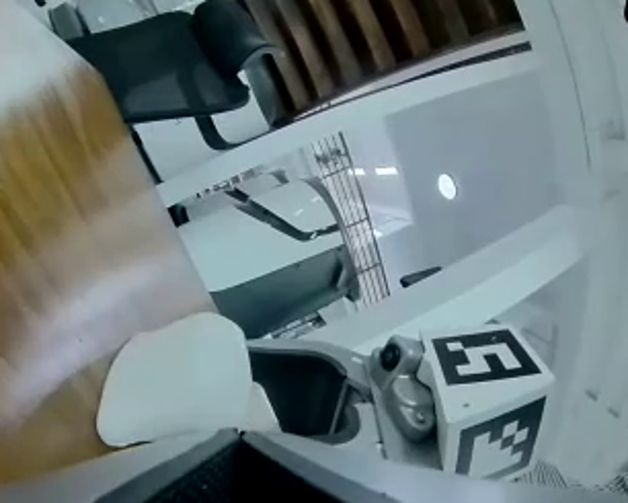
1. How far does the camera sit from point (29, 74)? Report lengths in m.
approximately 0.170 m
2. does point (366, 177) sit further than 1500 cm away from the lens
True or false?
false
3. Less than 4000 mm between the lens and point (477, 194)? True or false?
false
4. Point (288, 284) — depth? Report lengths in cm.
approximately 150.5 cm
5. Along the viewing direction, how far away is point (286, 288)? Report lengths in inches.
approximately 59.2 in
